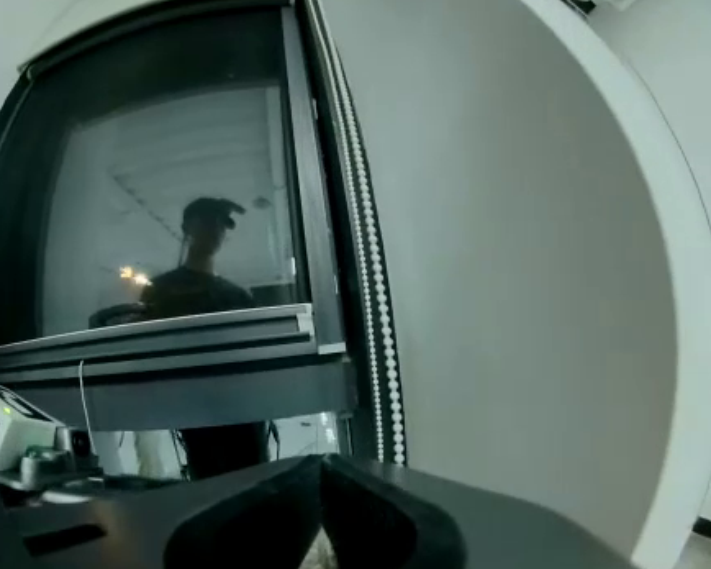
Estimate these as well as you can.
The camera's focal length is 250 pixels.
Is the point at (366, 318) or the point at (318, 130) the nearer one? The point at (366, 318)
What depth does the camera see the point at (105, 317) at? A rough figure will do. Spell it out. Twenty-three centimetres
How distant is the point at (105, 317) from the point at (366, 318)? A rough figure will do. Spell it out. Thirty-four centimetres
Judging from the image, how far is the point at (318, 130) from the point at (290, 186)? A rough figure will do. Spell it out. Eleven centimetres
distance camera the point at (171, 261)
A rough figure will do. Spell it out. Twenty-seven centimetres
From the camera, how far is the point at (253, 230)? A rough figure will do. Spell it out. Thirty-one centimetres
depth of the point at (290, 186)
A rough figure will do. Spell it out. Thirty-three centimetres
